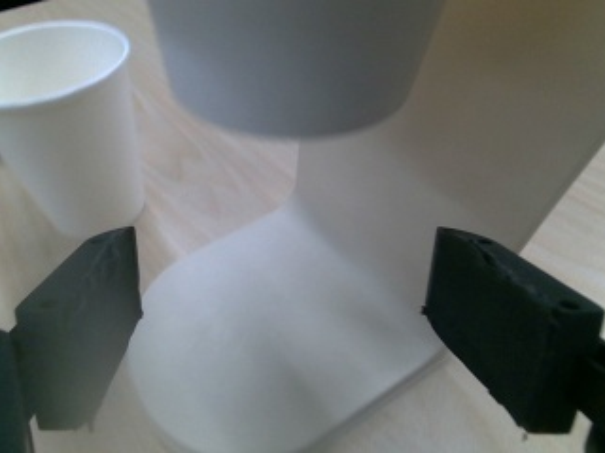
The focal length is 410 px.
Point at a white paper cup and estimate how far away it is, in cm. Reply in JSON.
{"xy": [36, 83], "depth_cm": 21.2}
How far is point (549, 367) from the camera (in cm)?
6.5
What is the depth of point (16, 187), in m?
0.256
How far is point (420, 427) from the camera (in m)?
0.155
